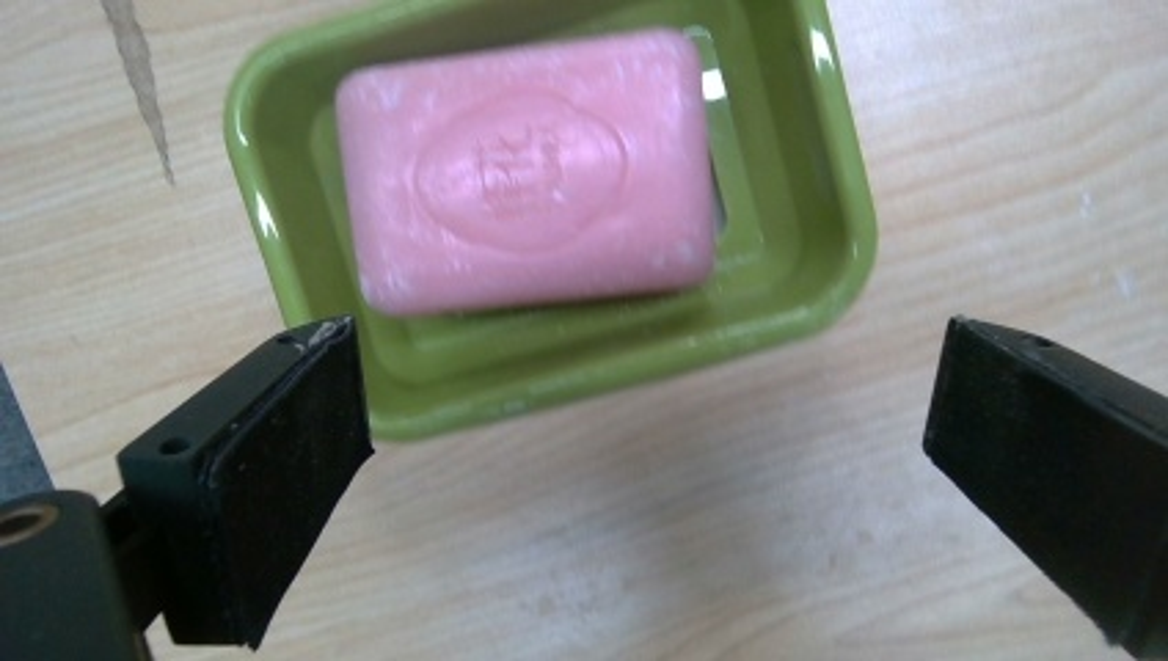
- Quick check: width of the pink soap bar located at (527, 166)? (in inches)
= 2.1
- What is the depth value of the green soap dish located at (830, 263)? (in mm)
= 130
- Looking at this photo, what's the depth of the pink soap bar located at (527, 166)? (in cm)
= 12.1
